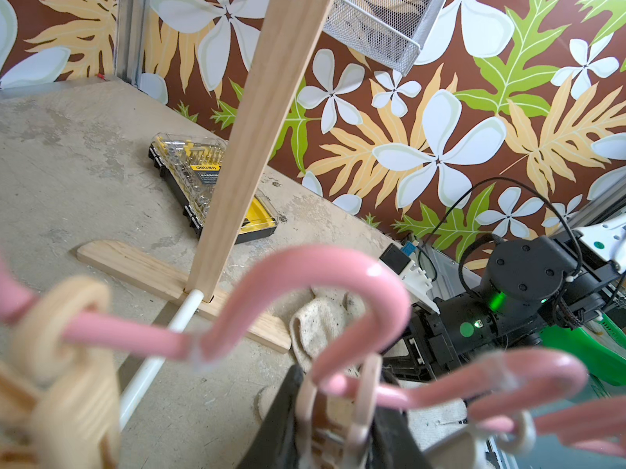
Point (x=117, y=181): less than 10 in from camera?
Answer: No
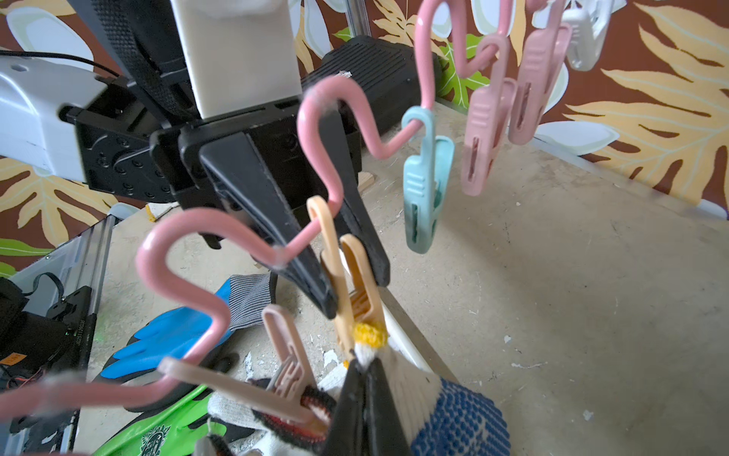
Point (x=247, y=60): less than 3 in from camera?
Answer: No
